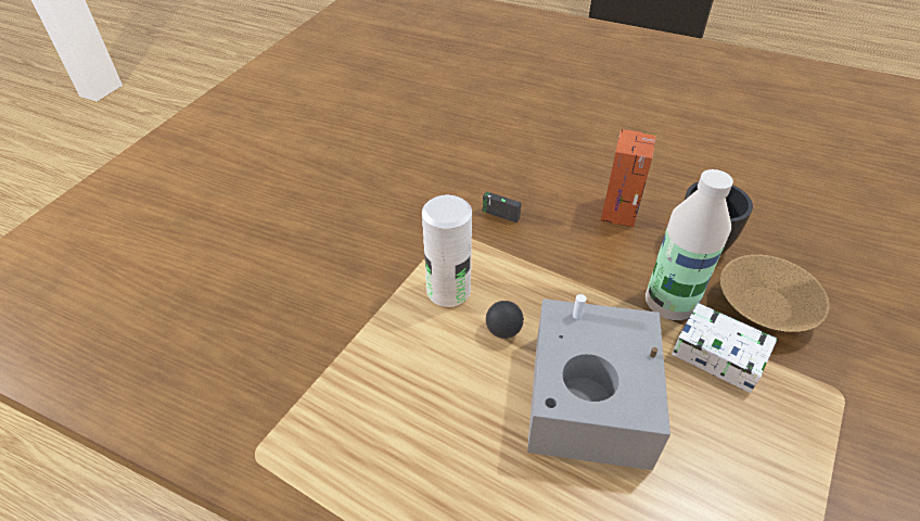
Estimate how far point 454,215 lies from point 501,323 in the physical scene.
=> 5 inches
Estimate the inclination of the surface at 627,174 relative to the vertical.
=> 0 deg
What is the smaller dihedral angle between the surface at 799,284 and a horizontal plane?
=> 40 deg
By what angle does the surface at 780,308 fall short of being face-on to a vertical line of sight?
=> 0 deg
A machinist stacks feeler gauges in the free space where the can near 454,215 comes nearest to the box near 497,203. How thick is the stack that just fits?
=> 5 inches
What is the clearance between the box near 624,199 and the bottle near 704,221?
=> 4 inches
